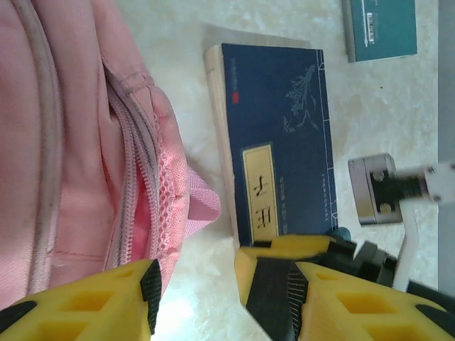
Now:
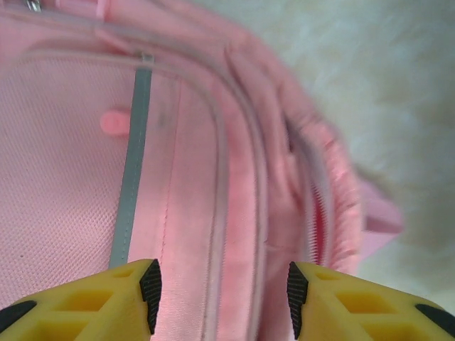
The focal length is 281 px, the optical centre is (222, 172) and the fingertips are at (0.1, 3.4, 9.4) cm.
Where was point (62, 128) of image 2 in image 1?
out of view
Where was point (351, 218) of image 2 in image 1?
[176, 212]
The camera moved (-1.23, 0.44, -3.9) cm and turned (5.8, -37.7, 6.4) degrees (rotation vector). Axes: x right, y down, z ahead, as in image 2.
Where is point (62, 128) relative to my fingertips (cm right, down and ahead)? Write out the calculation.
In image 1: out of view, so can't triangulate
Estimated depth ≈ 15.6 cm
Right of the camera = (x - centre x) * depth / focal length = (62 - 222) * 15.6 / 281 = -8.9 cm
Down from the camera = (y - centre y) * depth / focal length = (128 - 172) * 15.6 / 281 = -2.4 cm
From the fingertips = (right, down, depth) - fingertips = (-8.9, -2.4, 15.6) - (0.1, 3.4, 9.4) = (-9.0, -5.8, 6.2) cm
Would closing now pinch that exact spot? no
